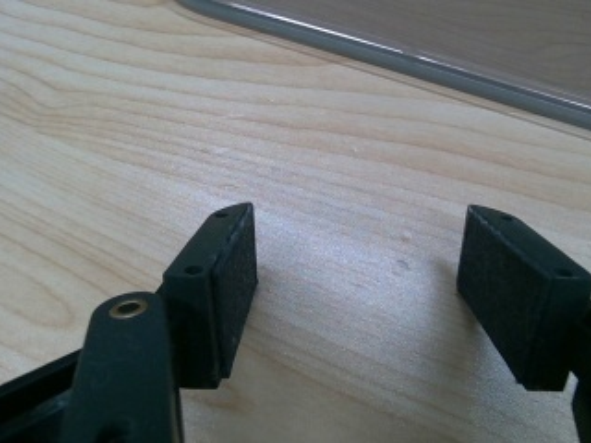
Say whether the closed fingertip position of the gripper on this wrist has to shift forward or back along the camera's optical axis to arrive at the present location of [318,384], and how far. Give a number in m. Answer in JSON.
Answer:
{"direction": "back", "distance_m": 0.017}

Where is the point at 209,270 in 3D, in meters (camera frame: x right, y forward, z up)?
(-0.014, 0.066, -0.008)

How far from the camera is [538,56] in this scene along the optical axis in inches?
5.63

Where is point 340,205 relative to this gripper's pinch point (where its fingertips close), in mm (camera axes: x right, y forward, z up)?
(-4, 6, 11)

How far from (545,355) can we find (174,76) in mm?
142

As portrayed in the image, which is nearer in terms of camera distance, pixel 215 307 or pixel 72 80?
pixel 215 307

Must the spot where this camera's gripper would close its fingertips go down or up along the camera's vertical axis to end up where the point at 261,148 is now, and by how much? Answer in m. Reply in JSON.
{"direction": "up", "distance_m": 0.030}

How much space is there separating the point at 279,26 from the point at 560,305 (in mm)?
141

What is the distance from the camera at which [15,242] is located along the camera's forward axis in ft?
0.389

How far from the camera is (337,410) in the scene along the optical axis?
0.091m

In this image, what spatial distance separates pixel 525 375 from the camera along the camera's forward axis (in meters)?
0.067

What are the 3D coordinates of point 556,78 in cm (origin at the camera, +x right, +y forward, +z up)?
(9.4, 13.7, 5.2)

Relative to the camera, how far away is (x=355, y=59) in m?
0.149

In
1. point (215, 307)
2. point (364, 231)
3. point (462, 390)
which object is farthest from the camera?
point (364, 231)

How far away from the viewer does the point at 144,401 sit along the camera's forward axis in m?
0.048

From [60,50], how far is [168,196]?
86 mm

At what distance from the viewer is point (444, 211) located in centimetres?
11.5

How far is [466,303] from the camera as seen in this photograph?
0.331ft

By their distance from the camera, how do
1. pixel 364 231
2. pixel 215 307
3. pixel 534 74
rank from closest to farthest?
pixel 215 307
pixel 364 231
pixel 534 74

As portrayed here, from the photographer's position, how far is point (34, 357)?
0.102 m

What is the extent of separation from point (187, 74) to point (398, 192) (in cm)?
8.9

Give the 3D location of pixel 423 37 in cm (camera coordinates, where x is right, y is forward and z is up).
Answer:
(5.0, 15.1, 7.1)

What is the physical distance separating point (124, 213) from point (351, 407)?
0.083m

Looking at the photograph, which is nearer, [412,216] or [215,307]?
[215,307]

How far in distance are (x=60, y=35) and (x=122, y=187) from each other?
8.4cm

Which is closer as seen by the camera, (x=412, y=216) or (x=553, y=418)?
(x=553, y=418)

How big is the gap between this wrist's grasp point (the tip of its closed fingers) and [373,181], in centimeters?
2.2
